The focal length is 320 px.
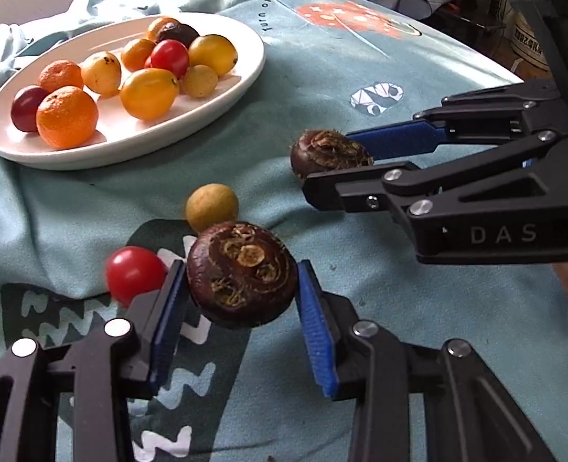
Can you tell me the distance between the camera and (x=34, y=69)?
0.737 ft

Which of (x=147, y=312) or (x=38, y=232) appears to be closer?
(x=147, y=312)

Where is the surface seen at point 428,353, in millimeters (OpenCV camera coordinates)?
(40, 34, 77)

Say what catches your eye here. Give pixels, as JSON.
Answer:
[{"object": "dark water chestnut", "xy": [242, 275]}]

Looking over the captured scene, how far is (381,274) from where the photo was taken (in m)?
0.156

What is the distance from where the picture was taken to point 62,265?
13.9cm

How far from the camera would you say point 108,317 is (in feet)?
0.443

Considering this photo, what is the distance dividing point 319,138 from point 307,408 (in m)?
0.122

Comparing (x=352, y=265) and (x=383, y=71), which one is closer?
(x=352, y=265)

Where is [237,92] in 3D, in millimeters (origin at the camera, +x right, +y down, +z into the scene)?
(-28, -85, 184)

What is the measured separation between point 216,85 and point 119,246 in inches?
5.98

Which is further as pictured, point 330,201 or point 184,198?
point 184,198

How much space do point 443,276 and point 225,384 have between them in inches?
4.68

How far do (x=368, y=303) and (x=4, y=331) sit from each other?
18.8 cm

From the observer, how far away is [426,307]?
147mm

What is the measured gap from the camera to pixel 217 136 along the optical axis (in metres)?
0.196

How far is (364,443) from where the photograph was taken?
0.050 metres

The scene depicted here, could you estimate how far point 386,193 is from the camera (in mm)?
112
